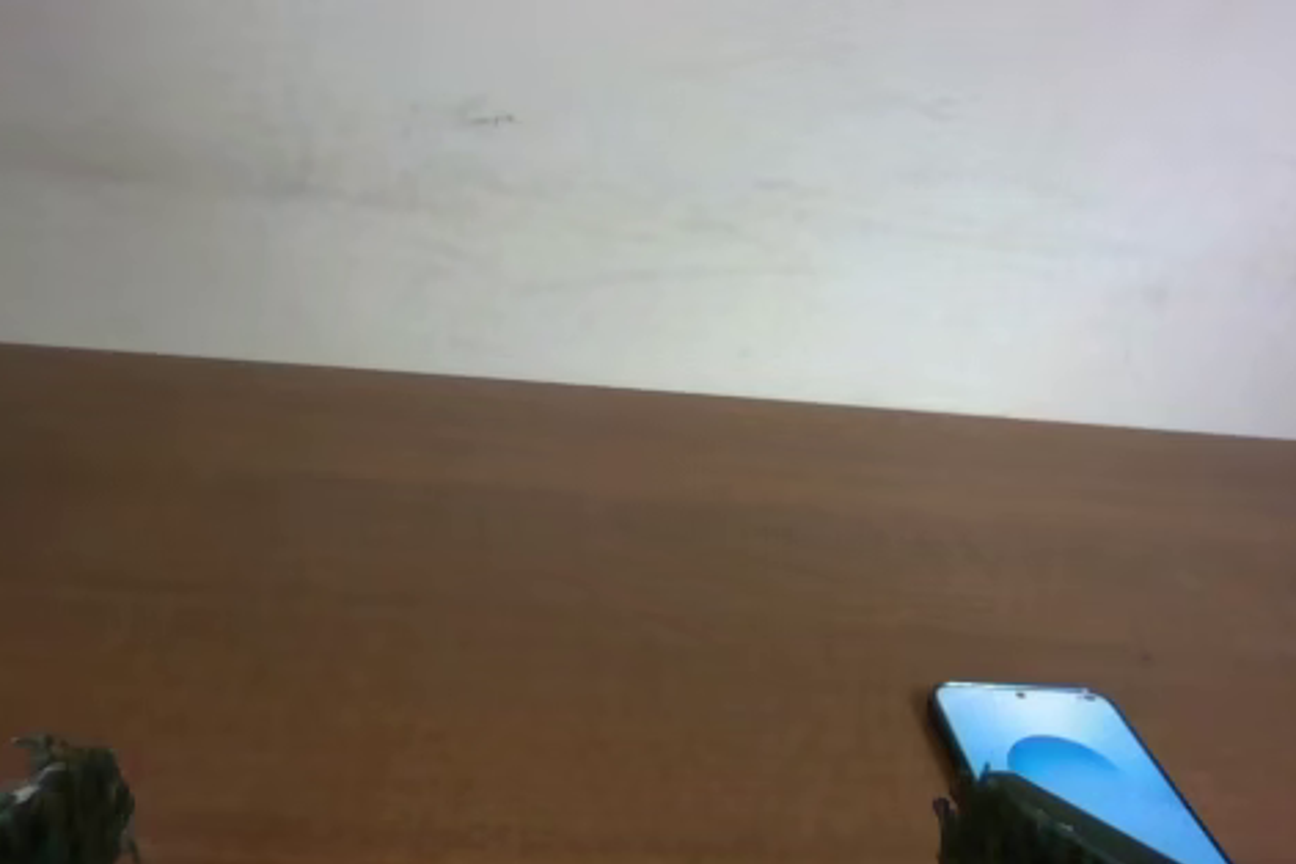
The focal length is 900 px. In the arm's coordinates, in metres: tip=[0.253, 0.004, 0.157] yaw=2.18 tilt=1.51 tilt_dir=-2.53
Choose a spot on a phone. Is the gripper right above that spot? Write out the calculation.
Phone: pixel (1038, 730)
Where the gripper would land: below the image
Offset right in the image: about 0.201 m
Offset up in the image: about 0.193 m
Image right, in the arm's axes = (cos(yaw), sin(yaw)) = (cos(2.18), sin(2.18)) = (-0.572, 0.820)
Image up, in the arm's axes = (-sin(yaw), cos(yaw)) = (-0.820, -0.572)
Move = offset right * image right + offset up * image up = 0.201 * (-0.572, 0.820) + 0.193 * (-0.820, -0.572) = (-0.273, 0.054) m
New position = tip + move = (0.253, 0.004) + (-0.273, 0.054) = (-0.020, 0.058) m
Length of the move = sqrt((-0.273)^2 + 0.054^2) = 0.278 m
Lined up (within 0.02 m)? 0.278 >= 0.02, so no
